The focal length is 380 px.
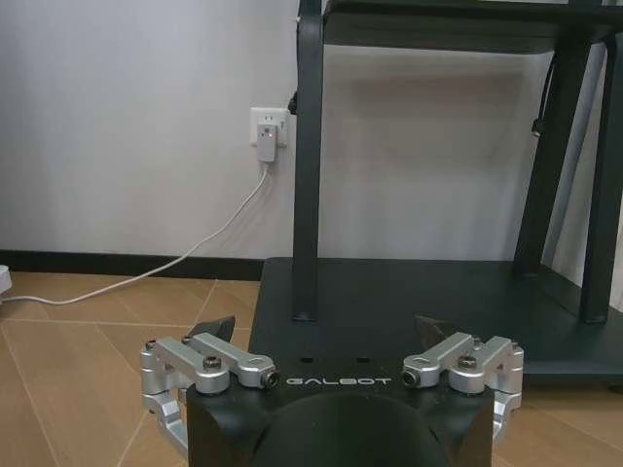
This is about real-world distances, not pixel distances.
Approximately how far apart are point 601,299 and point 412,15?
583 mm

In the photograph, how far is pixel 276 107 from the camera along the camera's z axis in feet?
2.871

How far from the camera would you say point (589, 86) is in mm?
816

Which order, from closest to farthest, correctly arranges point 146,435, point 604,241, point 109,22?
point 146,435 → point 604,241 → point 109,22

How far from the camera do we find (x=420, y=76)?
2.784 ft

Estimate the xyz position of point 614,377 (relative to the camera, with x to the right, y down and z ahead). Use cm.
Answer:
(45.8, 21.0, 56.1)

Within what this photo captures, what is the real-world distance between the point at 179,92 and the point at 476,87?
675 mm

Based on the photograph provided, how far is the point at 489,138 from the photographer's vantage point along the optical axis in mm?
890

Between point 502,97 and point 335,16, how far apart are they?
495mm

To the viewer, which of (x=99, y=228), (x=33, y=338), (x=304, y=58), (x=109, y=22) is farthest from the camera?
(x=99, y=228)

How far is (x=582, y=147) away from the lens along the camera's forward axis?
83.2 cm

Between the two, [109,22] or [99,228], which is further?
[99,228]

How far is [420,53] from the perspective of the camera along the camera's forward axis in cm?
83.3

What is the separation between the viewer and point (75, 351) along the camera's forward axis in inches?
27.18

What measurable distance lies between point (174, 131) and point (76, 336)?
489 mm

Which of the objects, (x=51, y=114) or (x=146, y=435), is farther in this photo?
(x=51, y=114)

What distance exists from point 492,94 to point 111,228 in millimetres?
977

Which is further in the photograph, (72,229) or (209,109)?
(72,229)

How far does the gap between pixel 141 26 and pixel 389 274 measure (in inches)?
30.45

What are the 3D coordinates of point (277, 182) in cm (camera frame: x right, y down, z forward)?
(-6.9, -13.2, 92.9)

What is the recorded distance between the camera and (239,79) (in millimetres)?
857

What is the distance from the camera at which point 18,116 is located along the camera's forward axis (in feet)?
2.903

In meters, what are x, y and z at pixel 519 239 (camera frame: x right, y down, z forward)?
(0.490, 0.007, 0.871)
